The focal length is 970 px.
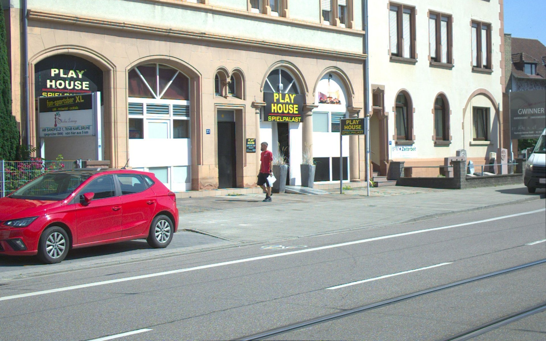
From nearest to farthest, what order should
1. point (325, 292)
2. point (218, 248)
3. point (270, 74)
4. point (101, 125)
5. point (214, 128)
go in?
point (325, 292)
point (218, 248)
point (101, 125)
point (214, 128)
point (270, 74)

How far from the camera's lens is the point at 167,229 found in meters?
17.7

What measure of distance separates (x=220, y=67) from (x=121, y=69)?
4.08 meters

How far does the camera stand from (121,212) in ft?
54.4

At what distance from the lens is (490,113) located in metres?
45.2

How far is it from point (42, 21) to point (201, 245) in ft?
29.0

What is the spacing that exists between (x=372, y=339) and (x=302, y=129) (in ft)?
82.5

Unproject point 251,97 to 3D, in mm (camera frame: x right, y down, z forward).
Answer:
(-616, -2190, 30977)

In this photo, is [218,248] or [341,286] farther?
[218,248]

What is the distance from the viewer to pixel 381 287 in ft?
38.0

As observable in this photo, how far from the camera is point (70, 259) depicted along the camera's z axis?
1564 cm

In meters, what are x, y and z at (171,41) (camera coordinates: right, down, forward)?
(-2.88, -3.59, 28.05)

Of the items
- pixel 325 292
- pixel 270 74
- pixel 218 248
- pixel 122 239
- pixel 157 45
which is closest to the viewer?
pixel 325 292

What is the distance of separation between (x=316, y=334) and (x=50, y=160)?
1648cm

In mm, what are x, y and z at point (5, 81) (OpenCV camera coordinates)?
(-6302, -2019, 23122)

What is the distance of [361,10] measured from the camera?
35.9 m

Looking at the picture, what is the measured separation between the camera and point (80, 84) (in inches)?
1020

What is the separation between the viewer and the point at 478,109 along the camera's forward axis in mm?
43496

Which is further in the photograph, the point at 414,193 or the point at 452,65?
the point at 452,65

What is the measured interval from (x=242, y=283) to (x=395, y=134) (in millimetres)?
25754

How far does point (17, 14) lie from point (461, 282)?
15.7 meters

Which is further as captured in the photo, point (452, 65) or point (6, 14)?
point (452, 65)

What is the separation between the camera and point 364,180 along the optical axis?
1420 inches
